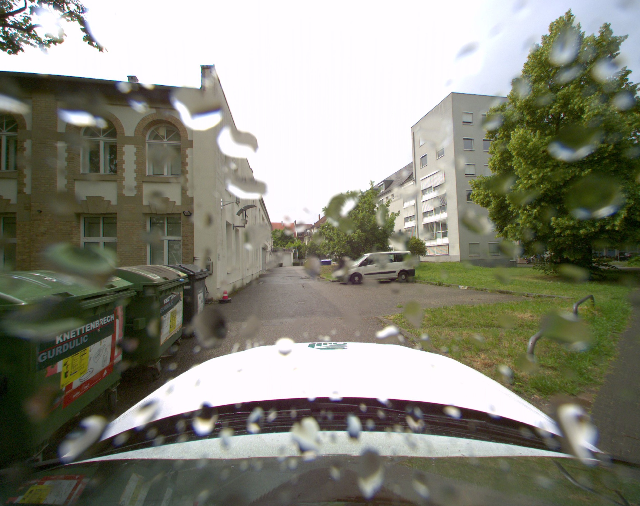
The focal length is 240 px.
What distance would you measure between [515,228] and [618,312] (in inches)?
337

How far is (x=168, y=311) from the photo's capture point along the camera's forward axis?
3.24m

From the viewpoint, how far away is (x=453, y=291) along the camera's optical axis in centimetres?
930

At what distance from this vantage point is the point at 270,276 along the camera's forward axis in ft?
74.5

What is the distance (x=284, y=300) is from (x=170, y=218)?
5.59 meters

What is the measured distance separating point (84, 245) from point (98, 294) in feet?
29.8

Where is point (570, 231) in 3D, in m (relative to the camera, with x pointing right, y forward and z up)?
(10.83, 10.54, 0.88)

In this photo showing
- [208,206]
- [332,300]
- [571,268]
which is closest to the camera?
[332,300]

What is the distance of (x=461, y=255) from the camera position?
89.3 feet

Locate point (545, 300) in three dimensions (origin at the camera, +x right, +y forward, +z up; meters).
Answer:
(5.86, 6.35, -1.28)

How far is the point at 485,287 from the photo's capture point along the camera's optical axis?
9.50 metres

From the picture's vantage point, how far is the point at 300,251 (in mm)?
76596

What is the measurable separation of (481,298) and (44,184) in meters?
14.9

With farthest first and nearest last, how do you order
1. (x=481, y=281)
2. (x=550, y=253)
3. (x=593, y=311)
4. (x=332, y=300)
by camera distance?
1. (x=550, y=253)
2. (x=481, y=281)
3. (x=332, y=300)
4. (x=593, y=311)

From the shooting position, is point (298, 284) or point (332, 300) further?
point (298, 284)

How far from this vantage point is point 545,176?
11.2 m

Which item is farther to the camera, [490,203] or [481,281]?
[490,203]

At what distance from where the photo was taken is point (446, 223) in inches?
1233

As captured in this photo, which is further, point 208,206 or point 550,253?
point 550,253

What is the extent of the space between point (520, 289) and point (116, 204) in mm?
14407

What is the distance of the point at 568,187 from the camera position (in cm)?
1103

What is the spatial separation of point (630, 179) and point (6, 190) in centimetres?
2455

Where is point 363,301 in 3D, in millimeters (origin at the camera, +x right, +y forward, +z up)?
(1226, 7572, -1562)
